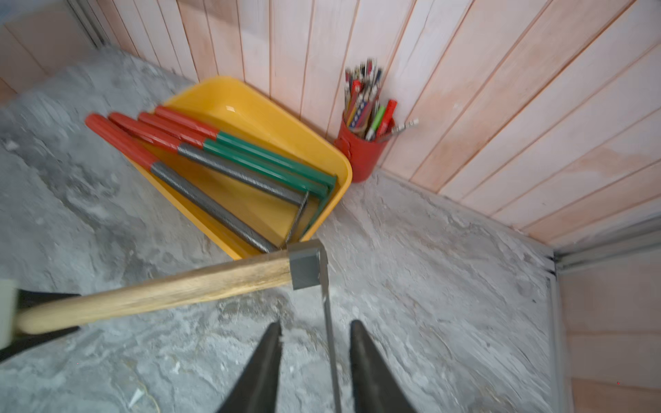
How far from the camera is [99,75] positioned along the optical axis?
0.53m

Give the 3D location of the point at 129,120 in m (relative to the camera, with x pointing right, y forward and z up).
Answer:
(-0.289, 0.357, 0.119)

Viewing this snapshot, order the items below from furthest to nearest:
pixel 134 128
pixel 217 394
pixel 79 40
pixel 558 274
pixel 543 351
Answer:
pixel 79 40
pixel 558 274
pixel 543 351
pixel 134 128
pixel 217 394

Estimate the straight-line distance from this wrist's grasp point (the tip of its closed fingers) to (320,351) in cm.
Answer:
29.3

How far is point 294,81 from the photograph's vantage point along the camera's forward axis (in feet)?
1.59

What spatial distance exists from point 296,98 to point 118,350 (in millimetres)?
500

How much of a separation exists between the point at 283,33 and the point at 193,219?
34.8 centimetres

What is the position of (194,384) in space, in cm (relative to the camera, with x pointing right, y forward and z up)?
(-16.2, 30.5, -22.4)

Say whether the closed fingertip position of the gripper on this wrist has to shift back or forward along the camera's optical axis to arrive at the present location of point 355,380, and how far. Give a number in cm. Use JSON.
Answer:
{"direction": "back", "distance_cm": 2.3}

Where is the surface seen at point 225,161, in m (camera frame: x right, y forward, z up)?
(-0.153, 0.386, 0.066)

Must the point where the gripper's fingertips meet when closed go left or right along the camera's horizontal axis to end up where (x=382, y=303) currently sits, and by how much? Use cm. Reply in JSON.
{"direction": "right", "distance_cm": 10.9}

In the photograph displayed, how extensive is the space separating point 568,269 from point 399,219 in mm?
350

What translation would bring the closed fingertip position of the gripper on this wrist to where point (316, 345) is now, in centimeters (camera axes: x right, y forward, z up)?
(-0.2, 25.0, -14.8)

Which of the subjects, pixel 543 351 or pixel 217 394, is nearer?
pixel 217 394

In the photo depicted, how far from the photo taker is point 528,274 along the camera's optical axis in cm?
45.1

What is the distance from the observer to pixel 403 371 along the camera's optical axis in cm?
6.7

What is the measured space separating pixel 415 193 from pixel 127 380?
550 mm

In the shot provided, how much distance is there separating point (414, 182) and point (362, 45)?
0.28 m

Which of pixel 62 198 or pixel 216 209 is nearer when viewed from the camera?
pixel 216 209

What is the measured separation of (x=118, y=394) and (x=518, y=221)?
714 millimetres

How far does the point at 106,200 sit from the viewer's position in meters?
0.40

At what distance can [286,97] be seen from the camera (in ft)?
1.71

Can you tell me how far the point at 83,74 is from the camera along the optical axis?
0.53 m

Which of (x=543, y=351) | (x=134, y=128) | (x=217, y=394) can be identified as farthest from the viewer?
(x=543, y=351)

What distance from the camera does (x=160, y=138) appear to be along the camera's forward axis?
0.36m

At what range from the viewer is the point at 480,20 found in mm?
294
